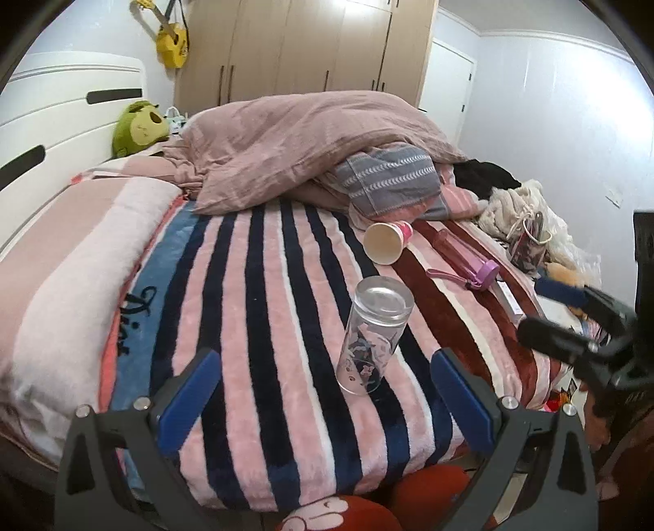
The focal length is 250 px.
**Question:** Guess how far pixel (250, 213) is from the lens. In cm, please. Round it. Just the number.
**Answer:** 60

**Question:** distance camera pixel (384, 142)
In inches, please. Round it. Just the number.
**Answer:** 23

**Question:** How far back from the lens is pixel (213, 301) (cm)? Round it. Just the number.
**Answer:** 35

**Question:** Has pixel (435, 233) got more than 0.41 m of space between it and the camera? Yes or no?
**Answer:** Yes.

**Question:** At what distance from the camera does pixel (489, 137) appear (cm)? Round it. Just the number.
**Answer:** 223

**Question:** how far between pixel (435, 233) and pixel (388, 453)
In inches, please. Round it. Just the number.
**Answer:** 23

